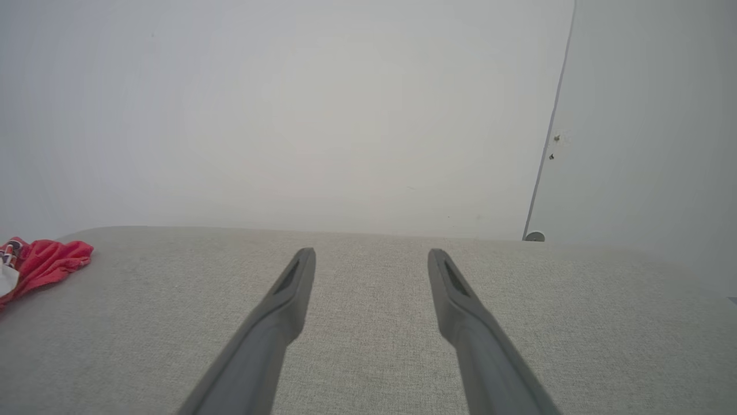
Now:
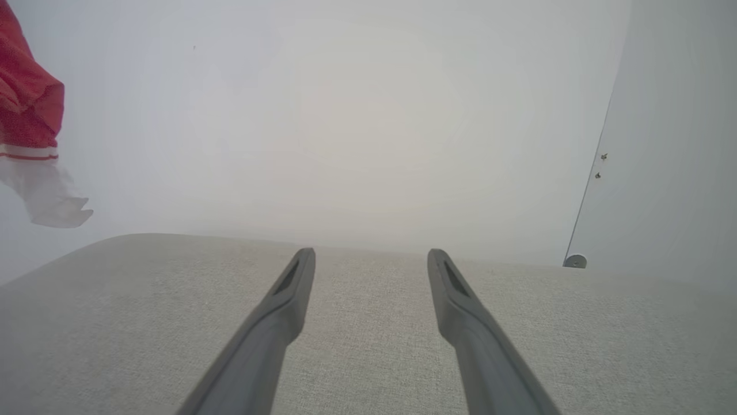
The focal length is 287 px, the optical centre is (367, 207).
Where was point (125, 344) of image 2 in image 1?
[95, 328]
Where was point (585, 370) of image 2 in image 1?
[526, 324]
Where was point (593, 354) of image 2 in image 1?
[535, 310]
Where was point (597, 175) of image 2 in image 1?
[551, 156]
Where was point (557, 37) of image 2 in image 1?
[510, 25]
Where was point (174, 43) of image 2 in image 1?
[133, 30]
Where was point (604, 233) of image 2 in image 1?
[558, 209]
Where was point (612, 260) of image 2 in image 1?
[567, 235]
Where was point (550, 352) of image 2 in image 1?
[496, 310]
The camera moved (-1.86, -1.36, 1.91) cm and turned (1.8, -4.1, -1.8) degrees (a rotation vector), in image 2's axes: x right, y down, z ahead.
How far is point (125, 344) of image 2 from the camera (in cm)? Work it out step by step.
Same point in image 1: (95, 328)
Lens distortion: too large to triangulate
Depth by eye ≈ 27.6 cm
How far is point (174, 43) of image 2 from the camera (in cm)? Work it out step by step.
Same point in image 1: (133, 30)
Lens distortion: too large to triangulate
Depth by eye ≈ 55.5 cm
